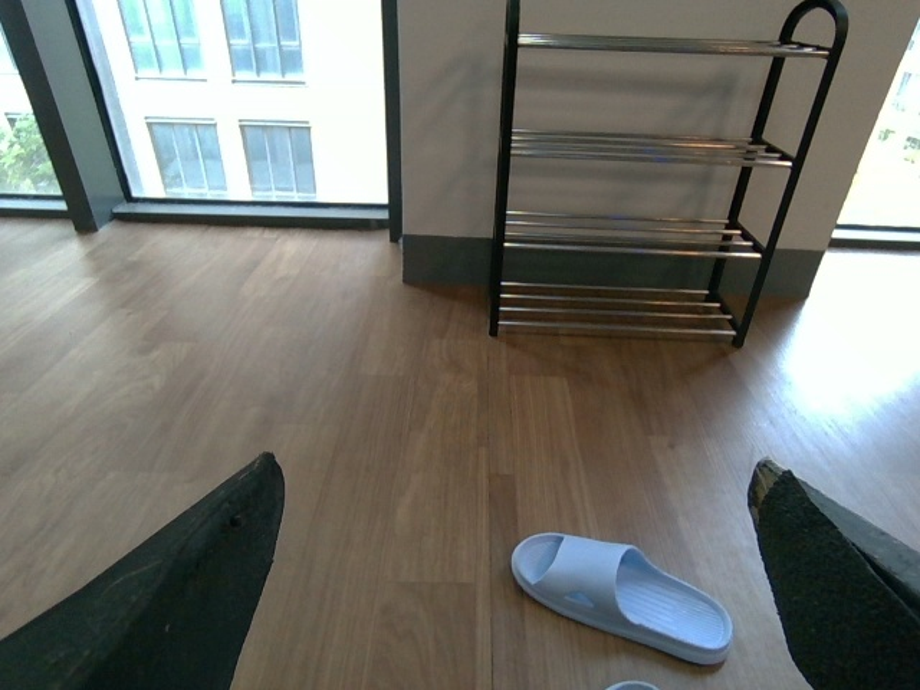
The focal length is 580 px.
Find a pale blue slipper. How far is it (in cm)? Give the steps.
Pixel: (605, 585)
Opposite edges: (515, 551), (731, 629)
Apparent size = sqrt((731 - 515)**2 + (629 - 551)**2) = 230 px
True size ~ 23.3 cm
Depth = focal length * true size / apparent size = 580 * 23.3 / 230 = 58.8 cm
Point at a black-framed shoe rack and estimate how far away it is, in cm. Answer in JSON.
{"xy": [695, 309], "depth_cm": 120.7}
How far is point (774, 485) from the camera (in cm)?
9.3
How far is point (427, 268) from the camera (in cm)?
130.2
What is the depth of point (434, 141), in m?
1.144
